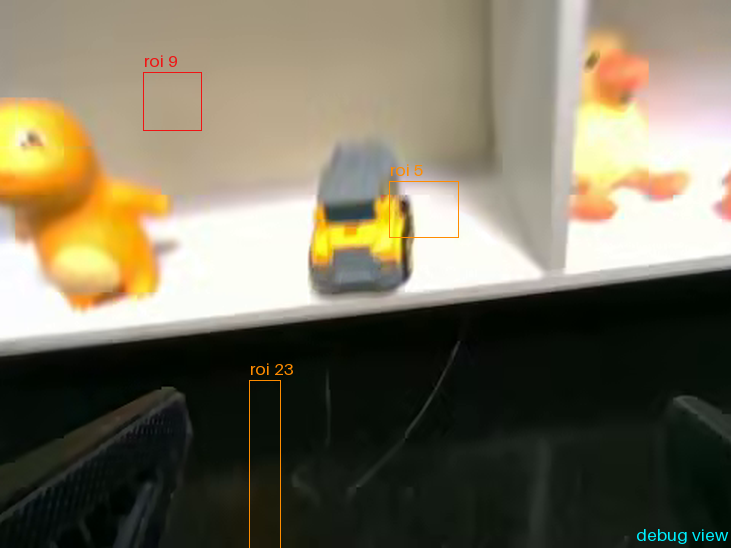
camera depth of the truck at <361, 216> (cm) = 29
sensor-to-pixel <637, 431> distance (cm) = 31
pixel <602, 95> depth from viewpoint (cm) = 33
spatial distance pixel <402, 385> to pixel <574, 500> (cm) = 14
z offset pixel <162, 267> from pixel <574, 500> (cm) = 10
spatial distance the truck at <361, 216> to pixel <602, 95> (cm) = 19
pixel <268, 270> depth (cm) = 35
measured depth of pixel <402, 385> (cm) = 37
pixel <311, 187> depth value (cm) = 45
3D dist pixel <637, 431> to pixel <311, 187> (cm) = 32
